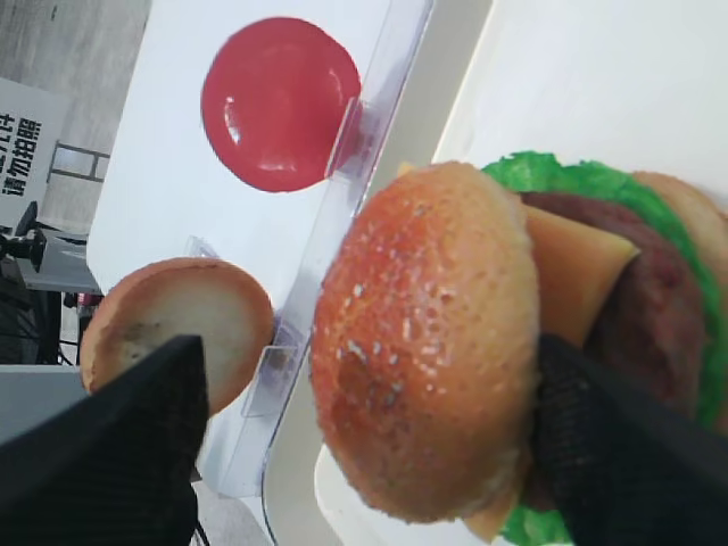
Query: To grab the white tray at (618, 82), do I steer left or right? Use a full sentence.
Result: Relative to the end effector, the white tray at (618, 82) falls on the right.
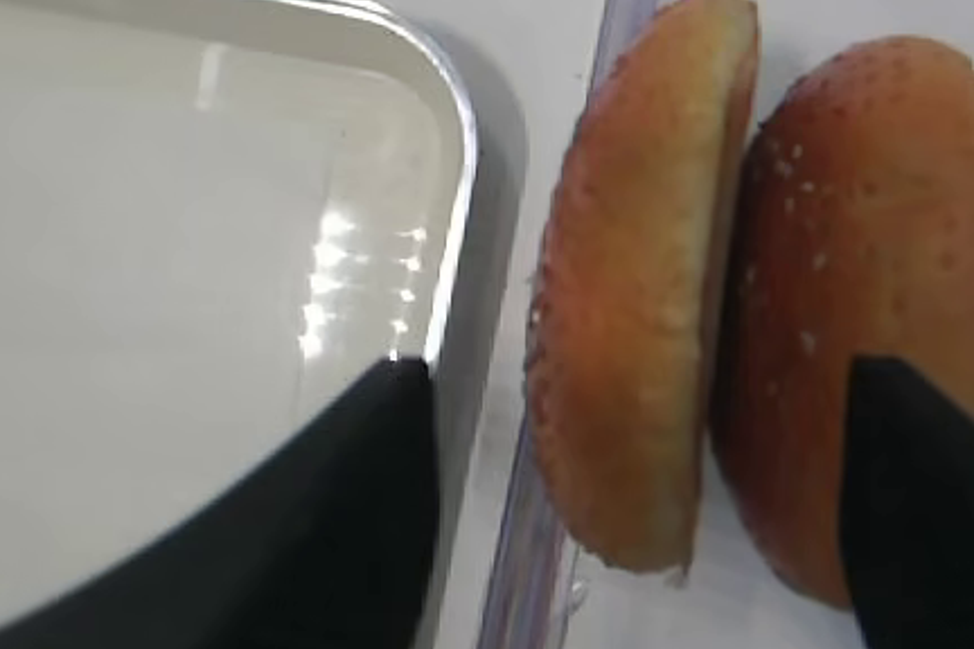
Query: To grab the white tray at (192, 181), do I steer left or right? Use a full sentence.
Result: Relative to the end effector, the white tray at (192, 181) falls on the left.
